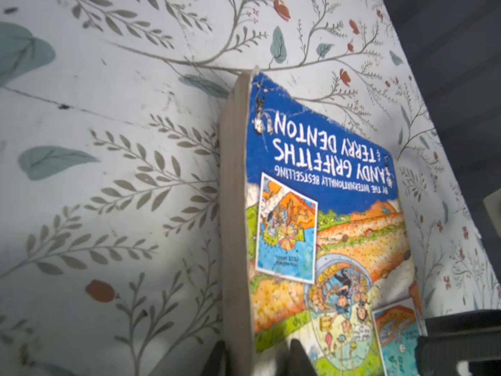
forward gripper travel left to the book at (321, 224) ... 4.3 centimeters
Cam-frame end effector up/down to face the book at (321, 224) ... Up
the book at (321, 224) lateral side vs the fingertips ... Right
